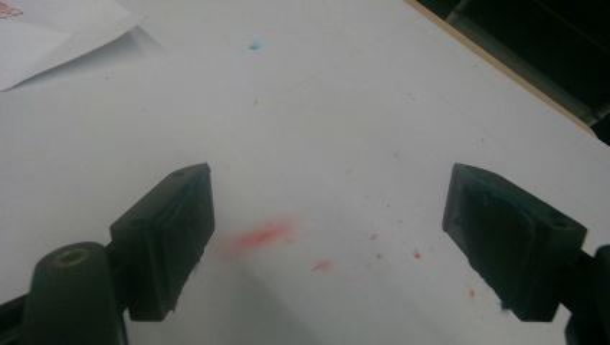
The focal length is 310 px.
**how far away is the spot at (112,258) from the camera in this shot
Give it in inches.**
Roughly 2.5 inches.

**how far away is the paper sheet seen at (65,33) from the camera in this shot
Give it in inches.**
Roughly 6.8 inches.

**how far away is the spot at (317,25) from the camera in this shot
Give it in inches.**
Roughly 11.1 inches.

